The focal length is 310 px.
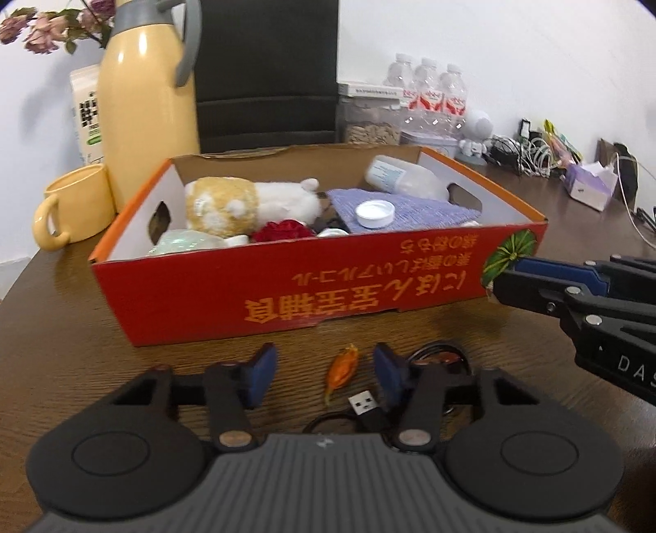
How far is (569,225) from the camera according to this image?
0.383m

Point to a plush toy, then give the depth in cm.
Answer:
(246, 203), 22.5 cm

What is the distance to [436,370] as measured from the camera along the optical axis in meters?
0.098

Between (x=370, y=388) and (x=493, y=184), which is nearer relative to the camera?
(x=370, y=388)

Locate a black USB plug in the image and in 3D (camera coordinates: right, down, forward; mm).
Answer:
[364, 404], at (19, 67, 146)

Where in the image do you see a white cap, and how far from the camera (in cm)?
(375, 213), 22.9 cm

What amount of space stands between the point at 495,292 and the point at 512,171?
2.110 feet

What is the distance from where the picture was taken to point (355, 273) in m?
0.179

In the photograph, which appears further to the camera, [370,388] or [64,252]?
[64,252]

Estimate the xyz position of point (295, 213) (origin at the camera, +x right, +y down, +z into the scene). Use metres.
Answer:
(-0.028, -0.055, 0.275)

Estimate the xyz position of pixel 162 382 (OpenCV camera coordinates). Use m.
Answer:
(-0.051, 0.034, 0.082)

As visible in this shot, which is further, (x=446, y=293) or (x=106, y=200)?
(x=106, y=200)

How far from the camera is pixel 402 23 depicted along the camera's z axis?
0.469 meters

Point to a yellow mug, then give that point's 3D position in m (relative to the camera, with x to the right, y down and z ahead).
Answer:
(72,205), at (-0.307, -0.083, 0.268)

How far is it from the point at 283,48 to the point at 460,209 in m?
0.386

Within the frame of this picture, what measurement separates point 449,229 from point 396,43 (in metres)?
0.565

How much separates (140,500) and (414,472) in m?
0.052

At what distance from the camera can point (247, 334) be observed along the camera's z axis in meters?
0.190

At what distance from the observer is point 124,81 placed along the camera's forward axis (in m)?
0.245

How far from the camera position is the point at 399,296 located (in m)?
0.202

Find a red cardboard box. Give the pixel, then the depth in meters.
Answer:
(287,283), 0.172 meters

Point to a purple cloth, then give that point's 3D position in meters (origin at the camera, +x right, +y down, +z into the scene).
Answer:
(410, 207), at (0.068, -0.054, 0.238)

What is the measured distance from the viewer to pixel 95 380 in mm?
151
